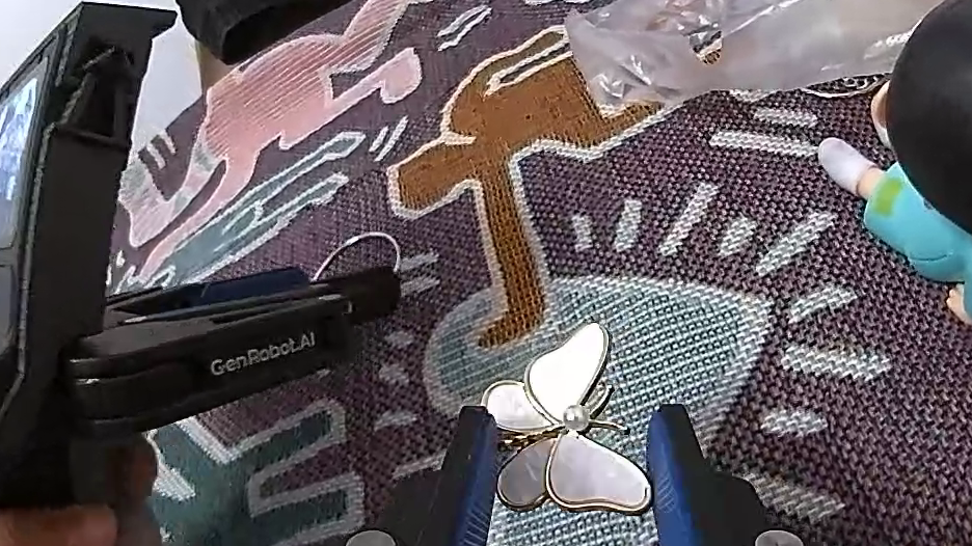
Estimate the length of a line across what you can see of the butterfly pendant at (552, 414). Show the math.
Physical size ≈ 3.2 cm
Opposite edges: (536, 358), (579, 510)
Size in the image = √((579 - 536)² + (510 - 358)²) = 158 px
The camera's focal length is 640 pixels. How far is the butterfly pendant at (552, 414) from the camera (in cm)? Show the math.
Distance = focal length · physical size / size in the image = 640 · 3.2 / 158 = 13.0 cm
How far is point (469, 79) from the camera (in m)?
0.33
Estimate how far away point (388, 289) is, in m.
0.24
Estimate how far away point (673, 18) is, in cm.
24.6
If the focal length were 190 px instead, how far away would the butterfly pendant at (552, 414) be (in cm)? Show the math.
Distance = focal length · physical size / size in the image = 190 · 3.2 / 158 = 3.8 cm
